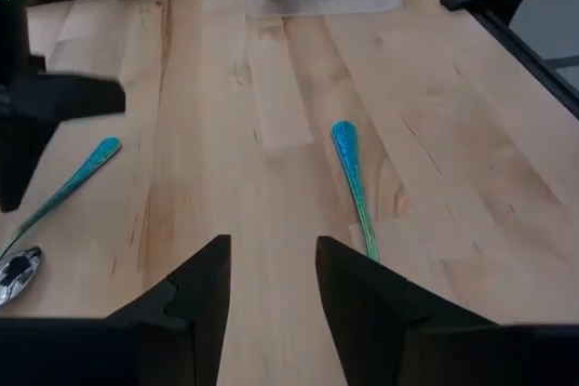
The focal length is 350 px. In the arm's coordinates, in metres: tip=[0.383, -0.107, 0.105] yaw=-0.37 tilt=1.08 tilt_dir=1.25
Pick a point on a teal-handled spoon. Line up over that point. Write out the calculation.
Teal-handled spoon: at (345, 135)
Spot straight below the gripper: (286, 361)
Error right in the image ~ 0.059 m
Error up in the image ~ 0.163 m
Image right, in the arm's axes = (cos(yaw), sin(yaw)) = (cos(-0.37), sin(-0.37)) = (0.932, -0.362)
Image up, in the arm's axes = (-sin(yaw), cos(yaw)) = (0.362, 0.932)
Move = error right * image right + error up * image up = 0.059 * (0.932, -0.362) + 0.163 * (0.362, 0.932) = (0.114, 0.131) m
New position = tip + move = (0.383, -0.107) + (0.114, 0.131) = (0.497, 0.024) m
Length of the move = sqrt(0.114**2 + 0.131**2) = 0.174 m
Lined up to begin with (within 0.02 m)? 0.174 >= 0.02, so no
